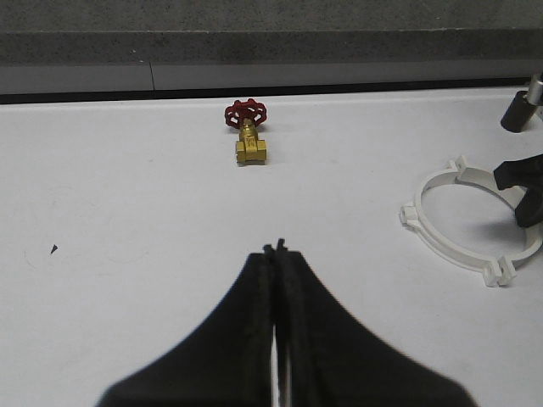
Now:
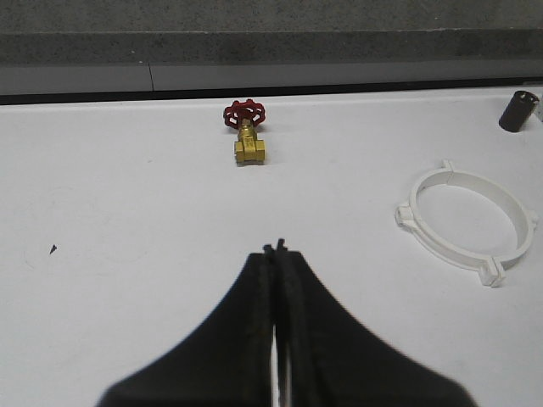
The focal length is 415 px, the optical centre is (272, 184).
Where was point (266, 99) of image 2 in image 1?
[268, 99]
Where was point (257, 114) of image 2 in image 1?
[258, 114]
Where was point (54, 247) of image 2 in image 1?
[55, 247]
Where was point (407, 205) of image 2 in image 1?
[412, 205]
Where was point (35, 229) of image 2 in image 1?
[35, 229]
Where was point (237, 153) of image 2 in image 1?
[239, 152]
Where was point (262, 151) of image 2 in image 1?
[263, 151]
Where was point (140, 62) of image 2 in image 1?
[141, 61]
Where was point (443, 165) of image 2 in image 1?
[449, 166]
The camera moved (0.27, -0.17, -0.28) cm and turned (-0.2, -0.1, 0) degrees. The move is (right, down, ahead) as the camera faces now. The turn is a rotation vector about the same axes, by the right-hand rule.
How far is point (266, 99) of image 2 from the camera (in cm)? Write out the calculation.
Match in image 1: (268, 99)
Lens distortion: small
Without the rotation = (268, 99) rotated by (0.2, 0.1, 0) degrees = (269, 97)
Shift in x = 269 - 266 = 3 px, too small to triangulate
Depth by eye ≈ 57.6 cm
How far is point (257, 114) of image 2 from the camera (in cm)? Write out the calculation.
Match in image 1: (258, 114)
Lens distortion: small
Without the rotation = (258, 114) rotated by (0.2, 0.1, 0) degrees = (259, 113)
Shift in x = 259 - 257 = 2 px, too small to triangulate
Depth by eye ≈ 51.8 cm
